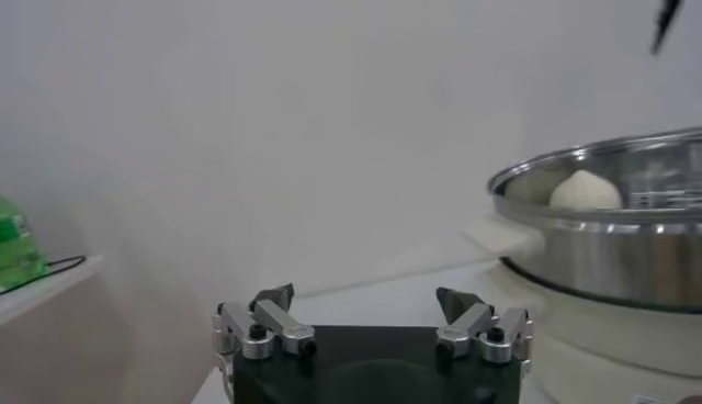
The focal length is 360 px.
Input: What's the depth to the point at (56, 203), in centimetres? Return JSON.
Output: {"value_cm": 72.1}
Input: Find the depth of the point at (256, 81). Give it in centimetres. Return JSON.
Output: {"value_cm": 63.8}
Input: Which sits closer to the camera, the point at (239, 256) or the point at (535, 19), in this frame? Return JSON.
Output: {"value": "point at (535, 19)"}
Input: How far off is the point at (559, 48) from whoever took this picture, in centimetres? Return JSON.
Output: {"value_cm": 59.8}
